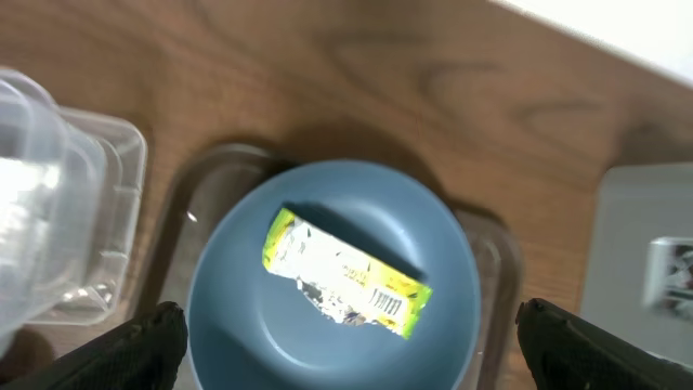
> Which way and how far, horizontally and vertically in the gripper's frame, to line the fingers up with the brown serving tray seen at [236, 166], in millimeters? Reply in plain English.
The gripper should go 86 mm to the left and 26 mm down.
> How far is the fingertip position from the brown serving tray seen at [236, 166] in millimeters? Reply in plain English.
201 mm, roughly.
